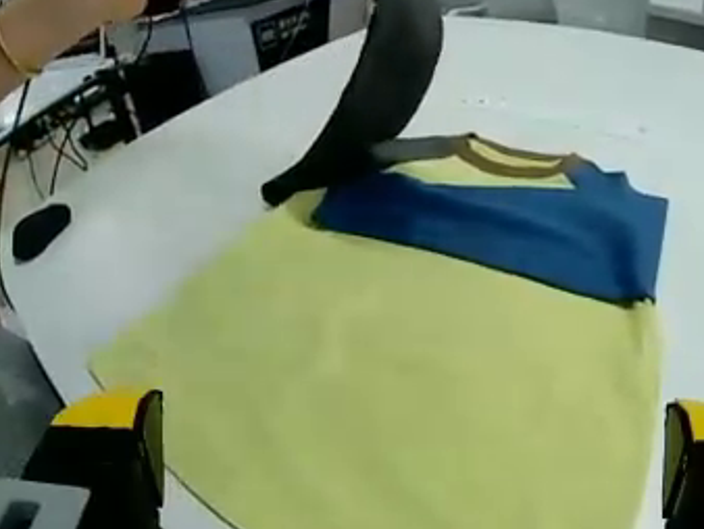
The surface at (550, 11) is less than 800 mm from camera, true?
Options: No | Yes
No
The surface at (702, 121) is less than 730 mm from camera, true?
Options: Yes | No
Yes
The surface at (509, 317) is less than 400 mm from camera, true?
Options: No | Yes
Yes
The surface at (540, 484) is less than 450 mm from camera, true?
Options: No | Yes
Yes
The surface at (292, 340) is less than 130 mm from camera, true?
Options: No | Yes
No
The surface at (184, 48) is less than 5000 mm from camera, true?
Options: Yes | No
Yes
